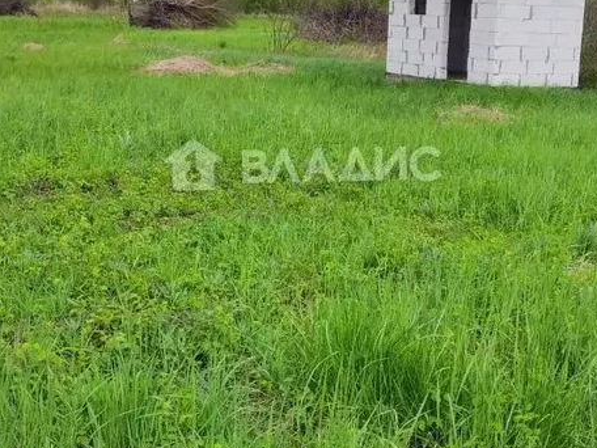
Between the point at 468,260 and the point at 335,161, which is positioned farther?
the point at 335,161

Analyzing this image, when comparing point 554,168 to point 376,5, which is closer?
point 554,168

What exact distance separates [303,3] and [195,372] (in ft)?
75.9

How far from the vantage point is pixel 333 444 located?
2577mm

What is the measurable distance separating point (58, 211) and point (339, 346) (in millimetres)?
2834

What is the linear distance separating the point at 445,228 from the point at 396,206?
1.88ft

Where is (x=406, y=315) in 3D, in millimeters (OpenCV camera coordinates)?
(433, 361, 3370)

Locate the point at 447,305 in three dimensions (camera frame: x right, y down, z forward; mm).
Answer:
(642, 350, 3627)

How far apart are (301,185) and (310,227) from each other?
1.35 m

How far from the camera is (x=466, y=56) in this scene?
14.5 m

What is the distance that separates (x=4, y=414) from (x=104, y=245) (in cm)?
200

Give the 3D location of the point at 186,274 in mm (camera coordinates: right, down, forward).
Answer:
(-556, 247, 4201)

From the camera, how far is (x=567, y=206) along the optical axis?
578 centimetres

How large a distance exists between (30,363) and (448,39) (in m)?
12.0

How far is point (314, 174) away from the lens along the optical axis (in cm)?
678

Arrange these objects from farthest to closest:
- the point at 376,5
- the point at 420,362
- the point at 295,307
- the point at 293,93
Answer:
the point at 376,5 → the point at 293,93 → the point at 295,307 → the point at 420,362

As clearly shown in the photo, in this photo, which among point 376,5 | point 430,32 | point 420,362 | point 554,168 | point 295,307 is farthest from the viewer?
point 376,5

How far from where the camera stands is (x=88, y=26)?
28.2 metres

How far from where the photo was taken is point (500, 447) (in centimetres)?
270

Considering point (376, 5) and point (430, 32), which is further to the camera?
point (376, 5)

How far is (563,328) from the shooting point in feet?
11.3

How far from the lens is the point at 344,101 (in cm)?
1086

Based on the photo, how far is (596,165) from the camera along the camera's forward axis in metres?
7.08
